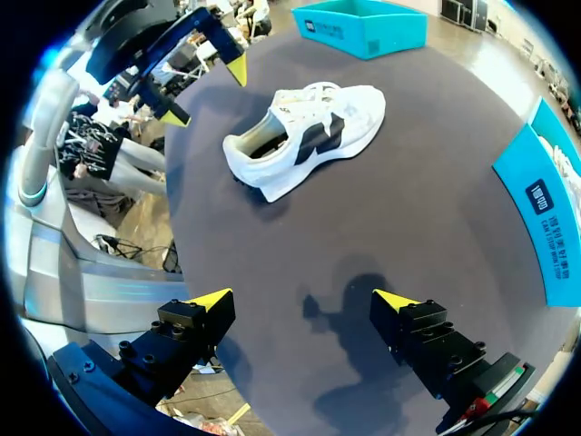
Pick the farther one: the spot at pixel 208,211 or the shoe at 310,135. The spot at pixel 208,211 is further away.
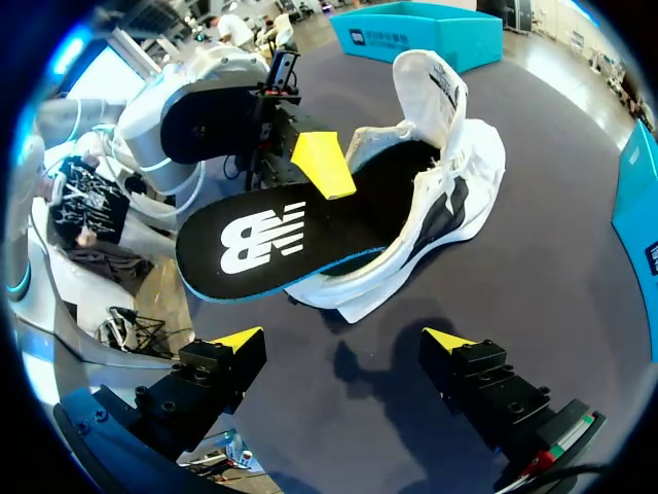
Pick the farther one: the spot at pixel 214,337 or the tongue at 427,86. The spot at pixel 214,337 is further away.
